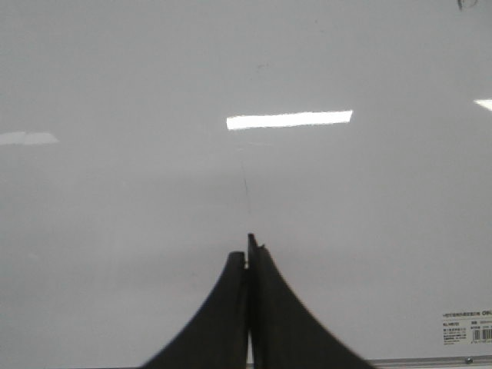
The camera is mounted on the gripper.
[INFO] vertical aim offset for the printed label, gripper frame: down 158 millimetres
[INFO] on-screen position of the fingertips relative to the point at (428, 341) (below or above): above
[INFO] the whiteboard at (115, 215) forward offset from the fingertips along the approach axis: 193 millimetres
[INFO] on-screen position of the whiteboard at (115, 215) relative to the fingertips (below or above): above
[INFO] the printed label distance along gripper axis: 161 millimetres
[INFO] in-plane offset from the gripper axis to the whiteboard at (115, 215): left 114 millimetres; down 75 millimetres
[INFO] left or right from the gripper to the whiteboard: left
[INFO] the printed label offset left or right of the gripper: right 183 millimetres
